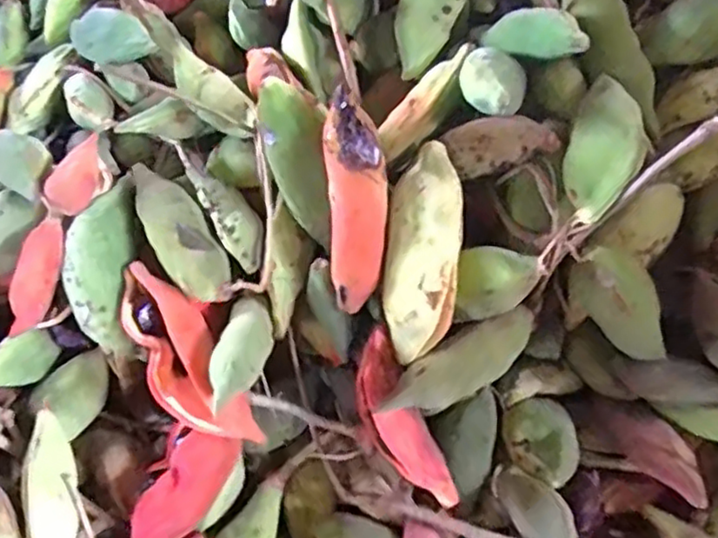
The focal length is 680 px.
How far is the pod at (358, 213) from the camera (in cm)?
32.4
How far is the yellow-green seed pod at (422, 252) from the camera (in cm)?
32.7
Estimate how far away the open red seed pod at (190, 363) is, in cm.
35.9
